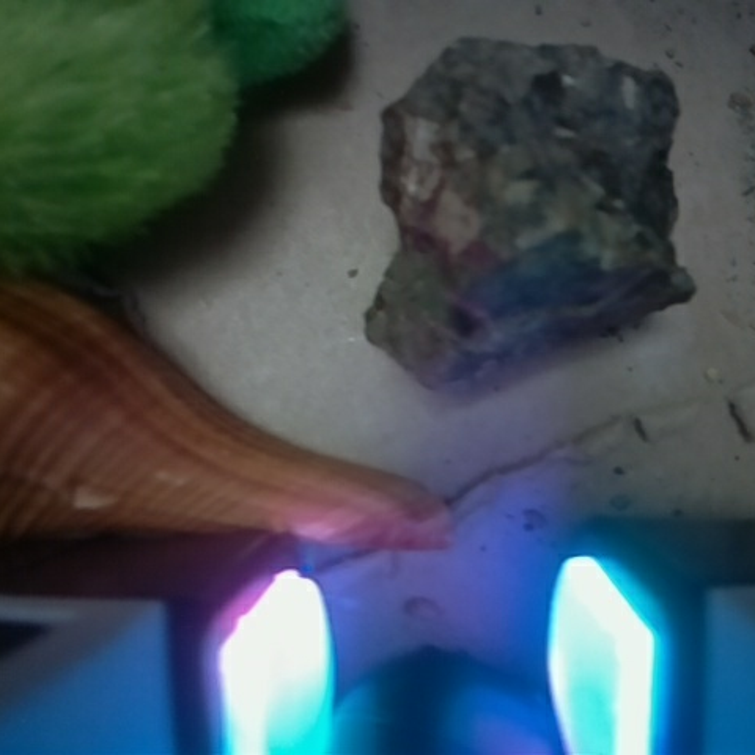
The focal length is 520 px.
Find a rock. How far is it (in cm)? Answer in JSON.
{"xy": [530, 206], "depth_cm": 3.7}
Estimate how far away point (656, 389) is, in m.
0.068
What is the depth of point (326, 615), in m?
0.066
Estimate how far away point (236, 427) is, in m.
0.065
